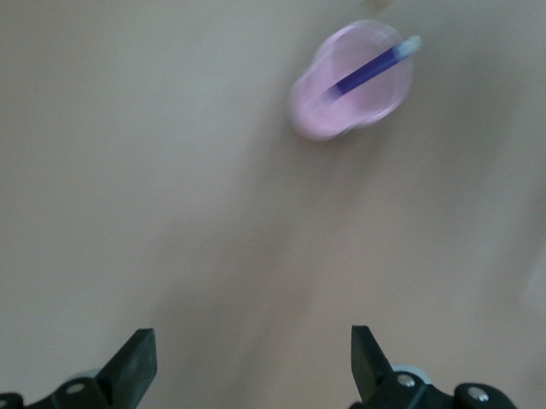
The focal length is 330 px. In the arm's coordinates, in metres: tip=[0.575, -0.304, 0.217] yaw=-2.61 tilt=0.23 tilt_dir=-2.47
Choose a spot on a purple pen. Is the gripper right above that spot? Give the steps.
Purple pen: pixel (369, 72)
Where the gripper would land: (224, 252)
Offset right in the picture ≈ 0.118 m
Offset up in the picture ≈ 0.169 m
Picture right, in the arm's axes = (cos(yaw), sin(yaw)) = (cos(-2.61), sin(-2.61)) = (-0.862, -0.507)
Picture up, in the arm's axes = (-sin(yaw), cos(yaw)) = (0.507, -0.862)
Move = offset right · picture right + offset up · picture up = 0.118 · (-0.862, -0.507) + 0.169 · (0.507, -0.862) = (-0.016, -0.206) m
Goal = tip + move = (0.575, -0.304) + (-0.016, -0.206) = (0.559, -0.510) m
Length of the move = √((-0.016)² + (-0.206)²) = 0.207 m
Lined up (within 0.02 m)? 0.207 ≥ 0.02, so no
